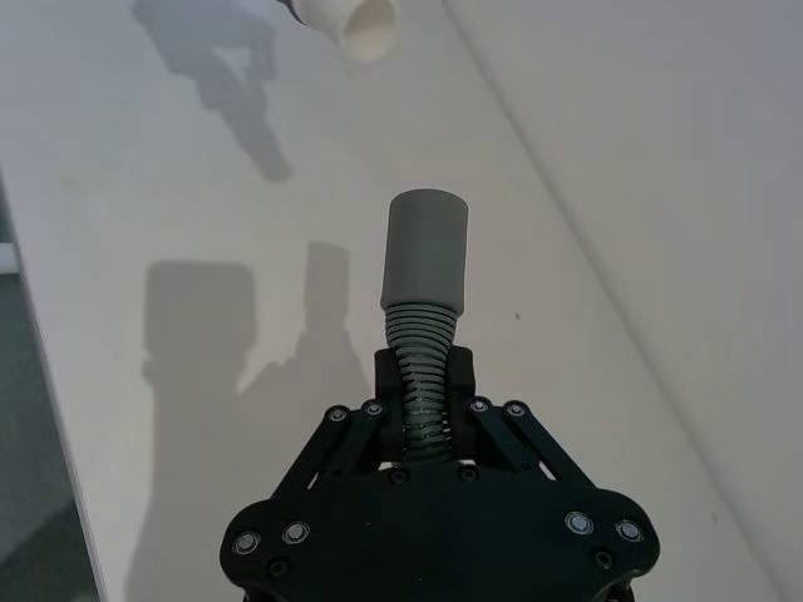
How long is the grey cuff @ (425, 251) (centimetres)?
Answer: I'd put the grey cuff @ (425, 251) at 4.0 cm.
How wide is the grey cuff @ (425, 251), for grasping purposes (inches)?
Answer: It measures about 1.1 in.
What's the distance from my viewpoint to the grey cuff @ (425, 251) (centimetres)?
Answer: Approximately 17.0 cm.
